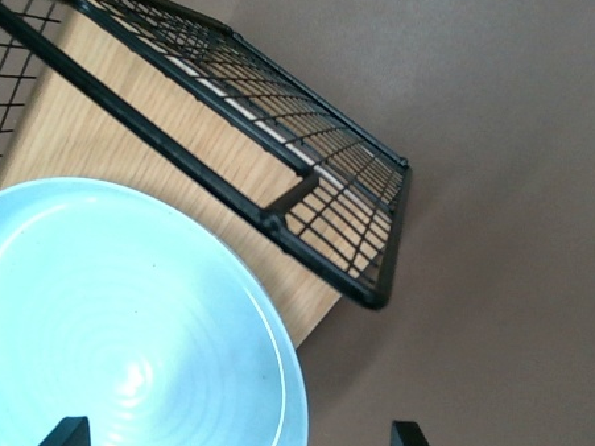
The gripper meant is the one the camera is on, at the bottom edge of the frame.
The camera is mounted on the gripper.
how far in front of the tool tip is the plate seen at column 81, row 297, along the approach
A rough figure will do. Around 7 cm forward.
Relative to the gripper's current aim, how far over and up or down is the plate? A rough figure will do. Just 8 cm to the left and 3 cm up.
